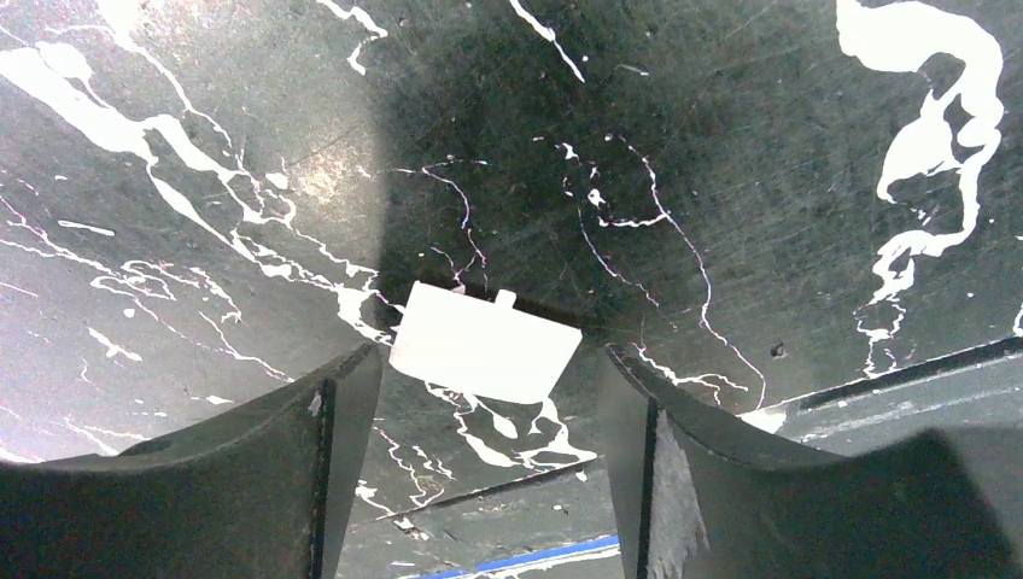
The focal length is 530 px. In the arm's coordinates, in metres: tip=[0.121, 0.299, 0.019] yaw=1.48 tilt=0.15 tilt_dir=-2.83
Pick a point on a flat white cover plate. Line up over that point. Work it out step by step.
Flat white cover plate: pixel (483, 344)
Where the gripper would land: (485, 351)
Gap right in the image ≈ -0.001 m
Gap up in the image ≈ 0.003 m
Image right, in the arm's axes = (cos(yaw), sin(yaw)) = (cos(1.48), sin(1.48)) = (0.091, 0.996)
Image up, in the arm's axes = (-sin(yaw), cos(yaw)) = (-0.996, 0.091)
Move = gap right × image right + gap up × image up = -0.001 × (0.091, 0.996) + 0.003 × (-0.996, 0.091) = (-0.003, -0.001) m
New position = tip + move = (0.121, 0.299) + (-0.003, -0.001) = (0.118, 0.298) m
Distance to move = √((-0.003)² + (-0.001)²) = 0.003 m
Lined up before moving (within 0.02 m)? 0.003 < 0.02, so yes
